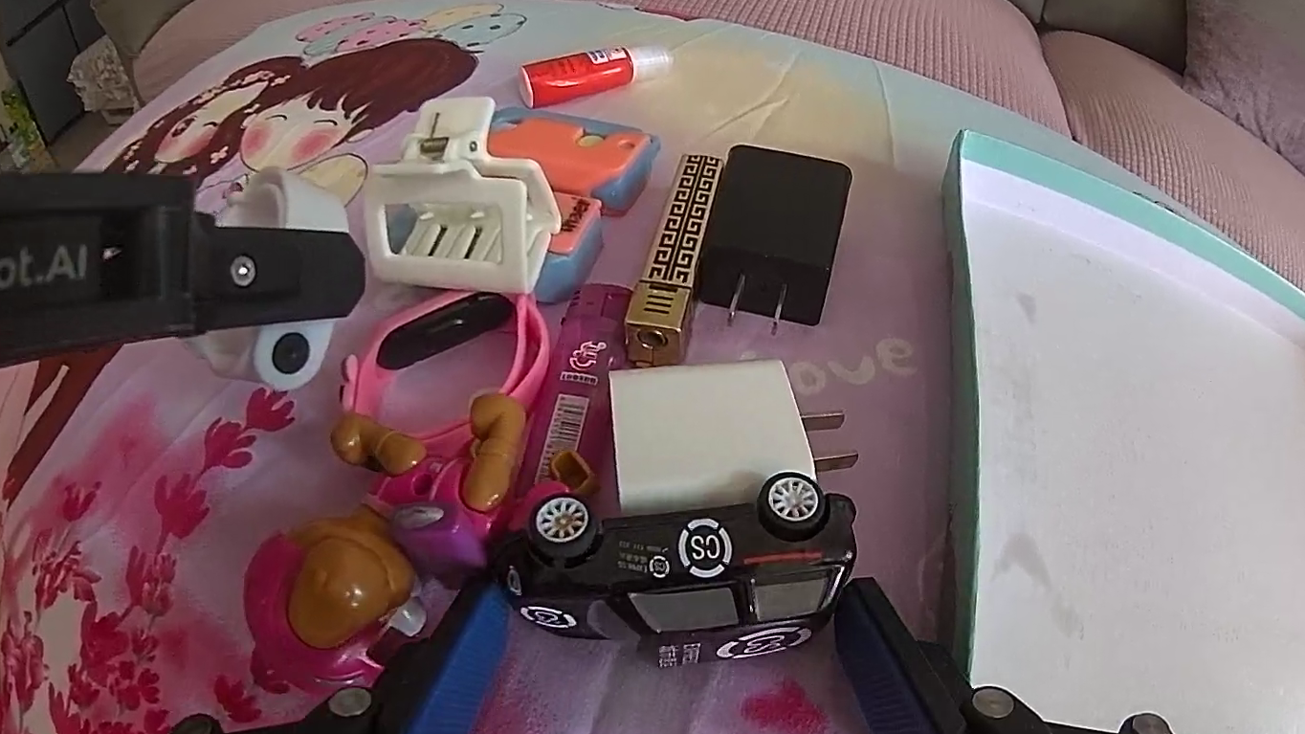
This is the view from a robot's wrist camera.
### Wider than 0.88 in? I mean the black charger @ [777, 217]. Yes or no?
Yes.

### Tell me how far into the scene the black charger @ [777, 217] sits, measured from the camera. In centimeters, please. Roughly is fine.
Around 16 cm.

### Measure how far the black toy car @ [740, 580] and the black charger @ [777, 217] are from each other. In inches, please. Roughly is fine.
My estimate is 4 in.

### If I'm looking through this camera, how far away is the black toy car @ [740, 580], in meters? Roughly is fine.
Roughly 0.10 m from the viewpoint.

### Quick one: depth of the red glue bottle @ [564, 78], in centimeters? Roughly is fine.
I'd say 23 cm.

